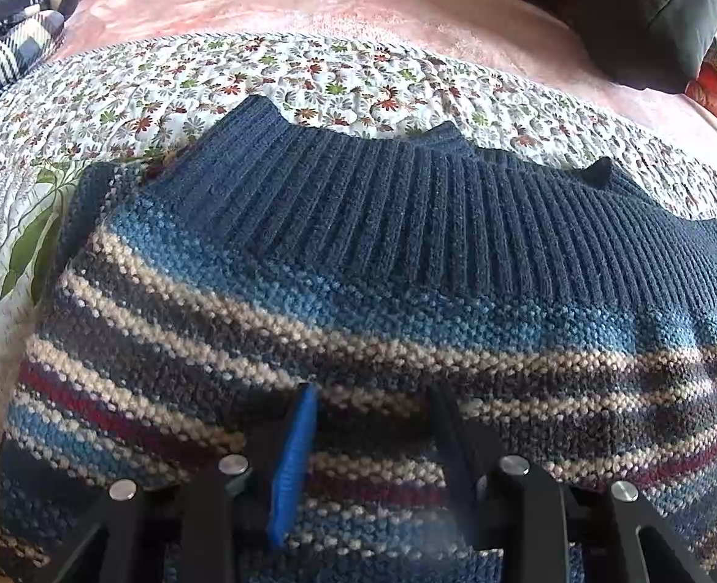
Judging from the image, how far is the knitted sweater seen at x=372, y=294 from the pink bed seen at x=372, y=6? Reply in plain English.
Between the knitted sweater seen at x=372, y=294 and the pink bed seen at x=372, y=6, the distance is 14.4 inches.
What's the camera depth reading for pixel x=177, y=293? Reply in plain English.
Pixel x=177, y=293 sits 4.8 inches from the camera.
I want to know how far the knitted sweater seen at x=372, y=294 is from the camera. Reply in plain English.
The camera sees the knitted sweater seen at x=372, y=294 at a depth of 5.1 inches.
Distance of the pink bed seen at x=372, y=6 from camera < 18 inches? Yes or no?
yes
